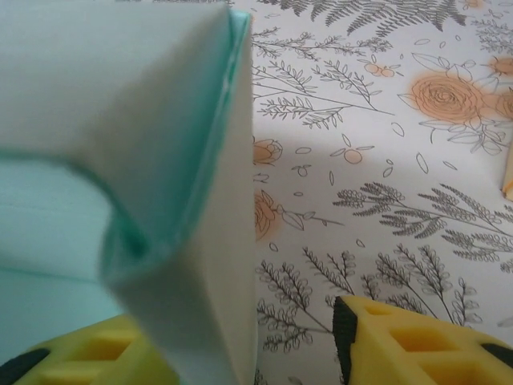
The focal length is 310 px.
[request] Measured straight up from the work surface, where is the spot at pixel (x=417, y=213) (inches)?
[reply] 0 inches
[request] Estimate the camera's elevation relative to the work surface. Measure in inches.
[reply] 5 inches
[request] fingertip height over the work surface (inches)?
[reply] 1 inch
